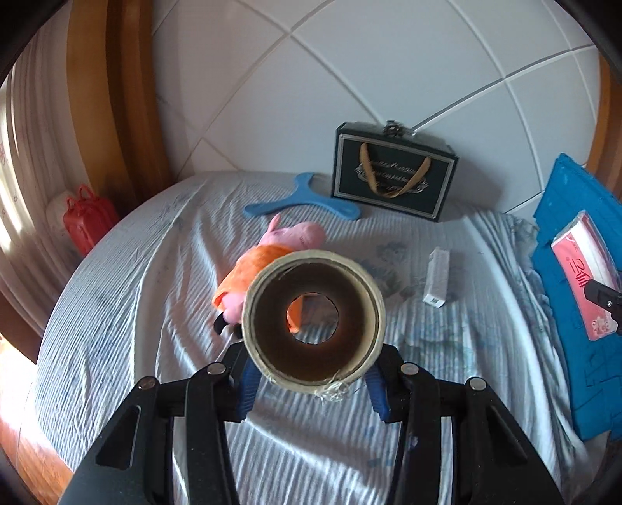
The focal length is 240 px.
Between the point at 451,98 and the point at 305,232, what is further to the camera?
the point at 451,98

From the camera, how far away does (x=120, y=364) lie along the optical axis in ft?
0.827

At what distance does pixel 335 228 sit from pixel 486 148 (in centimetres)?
52.4

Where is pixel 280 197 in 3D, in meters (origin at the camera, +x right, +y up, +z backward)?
(-0.072, 0.161, -0.576)

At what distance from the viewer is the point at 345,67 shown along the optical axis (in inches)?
17.55

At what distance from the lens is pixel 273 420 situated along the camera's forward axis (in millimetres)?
230

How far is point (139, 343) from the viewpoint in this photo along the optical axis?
27.3 centimetres

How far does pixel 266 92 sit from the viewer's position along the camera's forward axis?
0.520m

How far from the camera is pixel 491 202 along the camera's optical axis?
1.956ft

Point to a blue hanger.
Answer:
(301, 200)

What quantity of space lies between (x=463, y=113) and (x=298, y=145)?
0.482 m

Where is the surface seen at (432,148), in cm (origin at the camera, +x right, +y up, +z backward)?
(25.8, 24.0, -41.5)

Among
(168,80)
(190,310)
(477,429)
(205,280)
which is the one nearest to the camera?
(477,429)

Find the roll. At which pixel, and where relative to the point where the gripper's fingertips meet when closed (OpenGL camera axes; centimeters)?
(374, 317), offset (2.3, 1.5, 5.1)

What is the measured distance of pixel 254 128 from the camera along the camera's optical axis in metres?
0.601

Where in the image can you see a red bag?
(88, 223)

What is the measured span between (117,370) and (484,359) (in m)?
0.562

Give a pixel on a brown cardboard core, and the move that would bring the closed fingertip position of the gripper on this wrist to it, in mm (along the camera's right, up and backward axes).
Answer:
(313,319), offset (7, -47, -206)

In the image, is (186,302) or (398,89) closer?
(186,302)

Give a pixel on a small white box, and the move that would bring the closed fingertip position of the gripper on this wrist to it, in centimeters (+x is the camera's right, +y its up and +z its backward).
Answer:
(437, 278), offset (22.0, 0.7, -23.8)

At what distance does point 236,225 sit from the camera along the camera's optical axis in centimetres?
49.1

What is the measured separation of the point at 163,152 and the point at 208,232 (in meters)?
0.422

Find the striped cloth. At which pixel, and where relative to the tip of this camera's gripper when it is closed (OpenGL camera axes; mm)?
[156,310], offset (-248, -44, -194)
